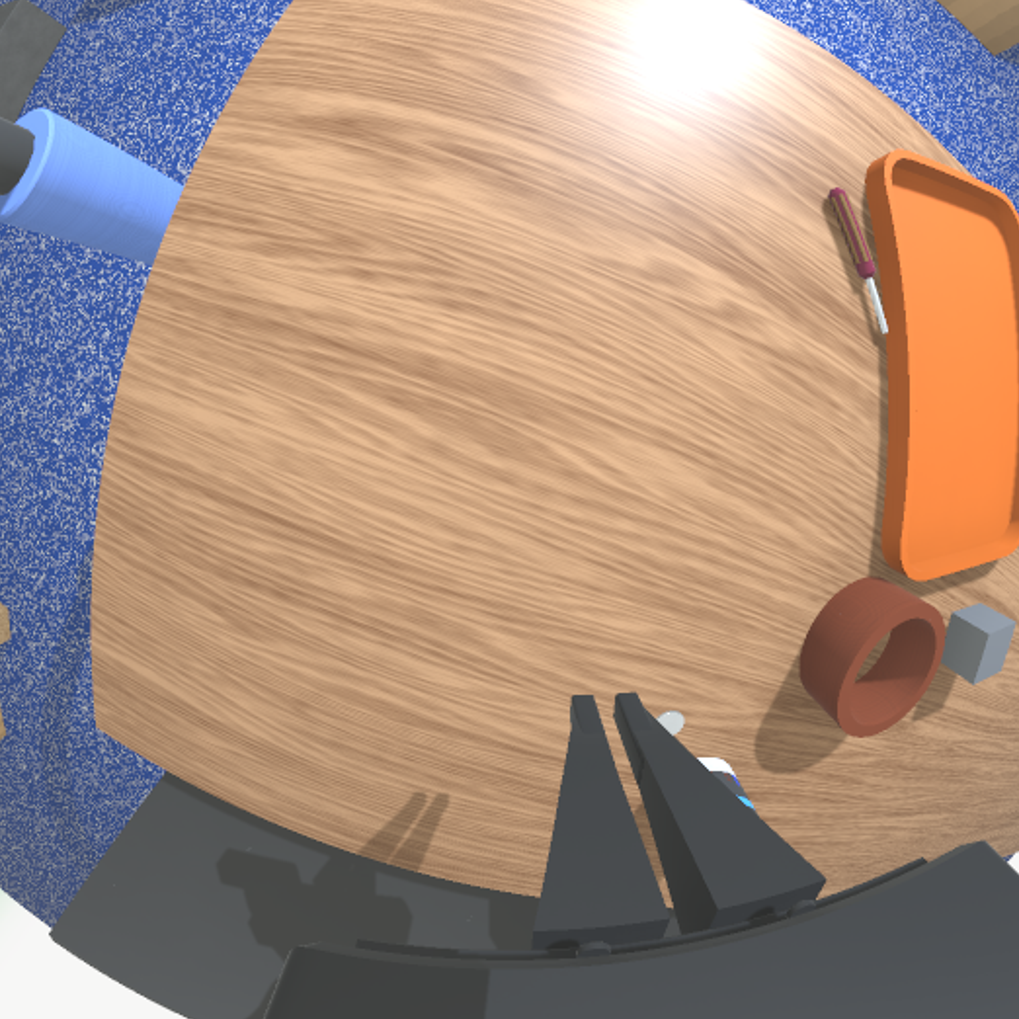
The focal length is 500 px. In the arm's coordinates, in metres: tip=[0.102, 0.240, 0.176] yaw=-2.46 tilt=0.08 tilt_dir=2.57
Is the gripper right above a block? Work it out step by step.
Block: at (977, 643)
Spot straight below the gripper: (557, 571)
Error right in the image ≈ 0.326 m
Error up in the image ≈ -0.068 m
Image right, in the arm's axes = (cos(yaw), sin(yaw)) = (cos(-2.46), sin(-2.46)) = (-0.777, -0.630)
Image up, in the arm's axes = (-sin(yaw), cos(yaw)) = (0.630, -0.777)
Move = error right · image right + error up · image up = 0.326 · (-0.777, -0.630) + (-0.068) · (0.630, -0.777) = (-0.296, -0.153) m
Target = tip + move = (0.102, 0.240) + (-0.296, -0.153) = (-0.194, 0.087) m
Distance to move = √((-0.296)² + (-0.153)²) = 0.333 m
Lined up (within 0.02 m)? 0.333 ≥ 0.02, so no
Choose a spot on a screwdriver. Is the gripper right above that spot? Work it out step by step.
Screwdriver: at (855, 246)
Spot straight below the gripper: (557, 571)
Error right in the image ≈ 0.175 m
Error up in the image ≈ 0.186 m
Image right, in the arm's axes = (cos(yaw), sin(yaw)) = (cos(-2.46), sin(-2.46)) = (-0.777, -0.630)
Image up, in the arm's axes = (-sin(yaw), cos(yaw)) = (0.630, -0.777)
Move = error right · image right + error up · image up = 0.175 · (-0.777, -0.630) + 0.186 · (0.630, -0.777) = (-0.019, -0.255) m
Target = tip + move = (0.102, 0.240) + (-0.019, -0.255) = (0.083, -0.015) m
Distance to move = √((-0.019)² + (-0.255)²) = 0.256 m
Lined up (within 0.02 m)? 0.256 ≥ 0.02, so no
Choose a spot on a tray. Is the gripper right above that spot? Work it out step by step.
Tray: at (953, 366)
Spot straight below the gripper: (557, 571)
Error right in the image ≈ 0.276 m
Error up in the image ≈ 0.128 m
Image right, in the arm's axes = (cos(yaw), sin(yaw)) = (cos(-2.46), sin(-2.46)) = (-0.777, -0.630)
Image up, in the arm's axes = (-sin(yaw), cos(yaw)) = (0.630, -0.777)
Move = error right · image right + error up · image up = 0.276 · (-0.777, -0.630) + 0.128 · (0.630, -0.777) = (-0.134, -0.273) m
Target = tip + move = (0.102, 0.240) + (-0.134, -0.273) = (-0.032, -0.033) m
Distance to move = √((-0.134)² + (-0.273)²) = 0.304 m
Lined up (within 0.02 m)? 0.304 ≥ 0.02, so no
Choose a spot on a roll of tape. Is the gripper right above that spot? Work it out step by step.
Roll of tape: at (852, 639)
Spot straight below the gripper: (557, 571)
Error right in the image ≈ 0.172 m
Error up in the image ≈ -0.037 m
Image right, in the arm's axes = (cos(yaw), sin(yaw)) = (cos(-2.46), sin(-2.46)) = (-0.777, -0.630)
Image up, in the arm's axes = (-sin(yaw), cos(yaw)) = (0.630, -0.777)
Move = error right · image right + error up · image up = 0.172 · (-0.777, -0.630) + (-0.037) · (0.630, -0.777) = (-0.157, -0.080) m
Target = tip + move = (0.102, 0.240) + (-0.157, -0.080) = (-0.055, 0.160) m
Distance to move = √((-0.157)² + (-0.080)²) = 0.176 m
Lined up (within 0.02 m)? 0.176 ≥ 0.02, so no
